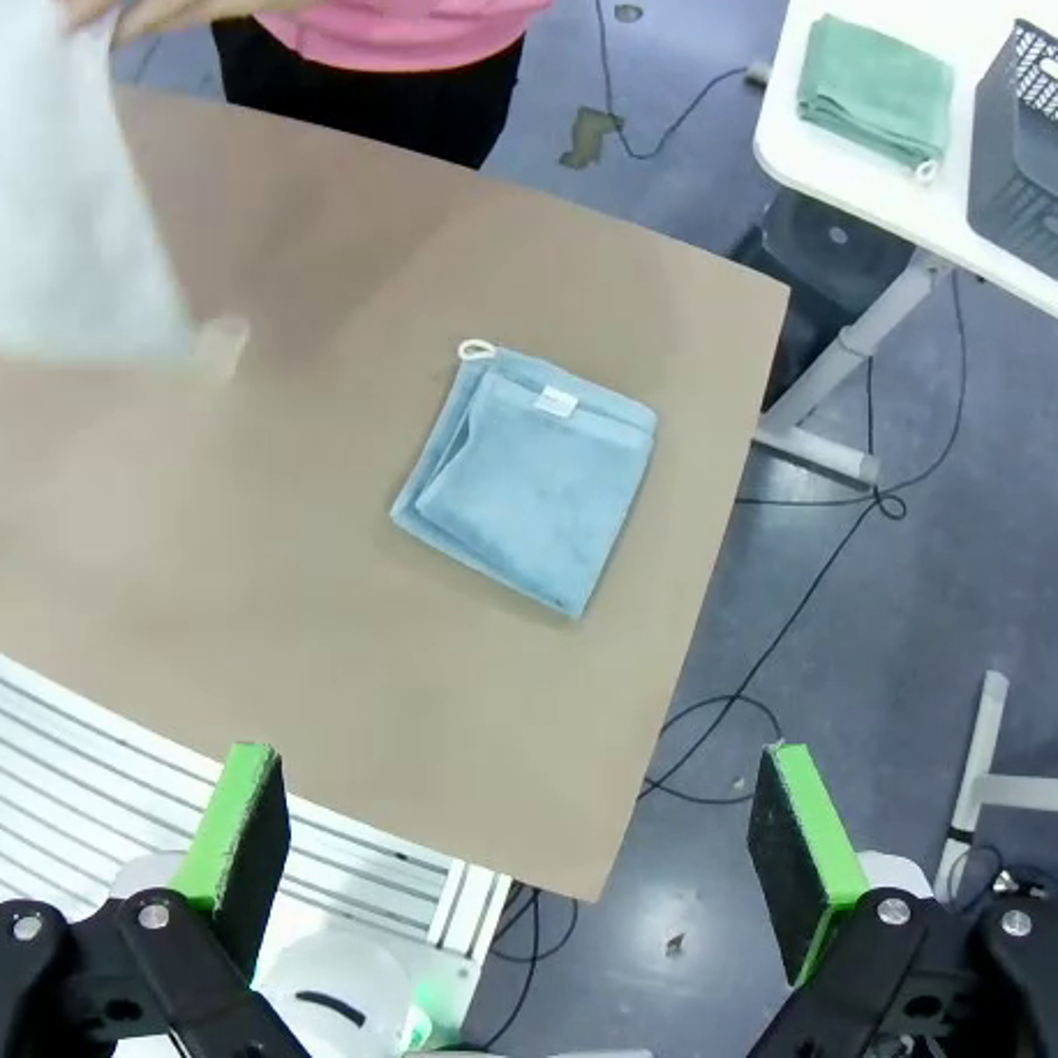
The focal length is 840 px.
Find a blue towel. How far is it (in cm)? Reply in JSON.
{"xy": [525, 493], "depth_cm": 68.0}
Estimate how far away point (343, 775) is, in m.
0.646
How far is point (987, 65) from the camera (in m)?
0.906
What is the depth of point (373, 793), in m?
0.645
